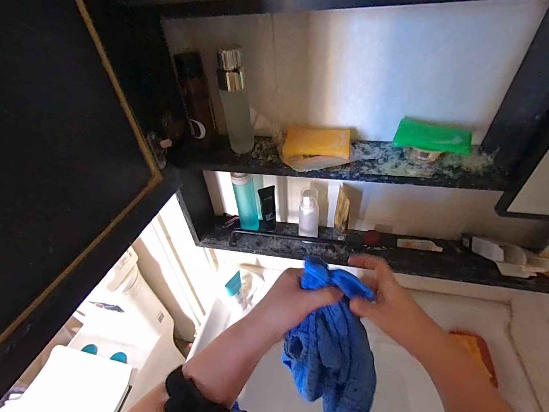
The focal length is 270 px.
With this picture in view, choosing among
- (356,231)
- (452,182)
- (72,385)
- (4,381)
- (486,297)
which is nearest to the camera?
(4,381)

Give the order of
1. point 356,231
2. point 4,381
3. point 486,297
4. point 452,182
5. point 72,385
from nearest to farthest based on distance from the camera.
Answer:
point 4,381
point 452,182
point 356,231
point 486,297
point 72,385

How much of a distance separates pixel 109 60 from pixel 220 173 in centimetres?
30.8

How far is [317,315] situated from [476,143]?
15.25 inches

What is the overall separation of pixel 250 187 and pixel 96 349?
104.3 cm

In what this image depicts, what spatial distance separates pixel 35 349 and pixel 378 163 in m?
0.507

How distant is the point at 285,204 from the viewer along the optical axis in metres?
0.635

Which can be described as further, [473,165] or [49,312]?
[473,165]

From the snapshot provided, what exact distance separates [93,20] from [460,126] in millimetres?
545

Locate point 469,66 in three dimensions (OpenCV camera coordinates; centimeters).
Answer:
(28.4, -20.3, 39.3)

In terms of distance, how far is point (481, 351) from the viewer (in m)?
0.665

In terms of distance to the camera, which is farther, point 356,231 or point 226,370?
point 356,231

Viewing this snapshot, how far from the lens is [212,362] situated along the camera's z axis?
30.1cm

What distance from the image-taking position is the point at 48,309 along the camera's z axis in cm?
30.4

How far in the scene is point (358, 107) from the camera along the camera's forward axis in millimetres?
468

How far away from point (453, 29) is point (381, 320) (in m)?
0.401

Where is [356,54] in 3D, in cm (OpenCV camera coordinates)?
(12.6, -23.4, 41.6)

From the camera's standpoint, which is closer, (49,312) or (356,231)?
(49,312)

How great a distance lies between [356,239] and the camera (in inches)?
24.79

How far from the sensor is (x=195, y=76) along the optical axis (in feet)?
1.444

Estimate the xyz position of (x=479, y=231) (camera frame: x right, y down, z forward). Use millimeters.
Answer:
(421, 53, 554)

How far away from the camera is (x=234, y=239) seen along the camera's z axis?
63.0 centimetres

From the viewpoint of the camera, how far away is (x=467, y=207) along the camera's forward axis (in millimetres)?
536
